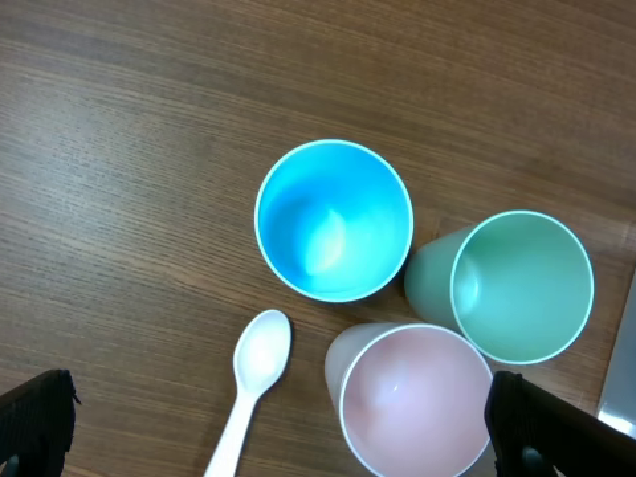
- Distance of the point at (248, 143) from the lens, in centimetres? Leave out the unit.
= 28.5
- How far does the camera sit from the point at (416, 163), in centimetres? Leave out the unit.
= 30.6
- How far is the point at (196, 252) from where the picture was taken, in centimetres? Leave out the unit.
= 27.1
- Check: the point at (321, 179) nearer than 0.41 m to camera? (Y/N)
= Y
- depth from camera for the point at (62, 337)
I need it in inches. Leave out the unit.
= 9.9
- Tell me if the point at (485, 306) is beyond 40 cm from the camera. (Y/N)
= N
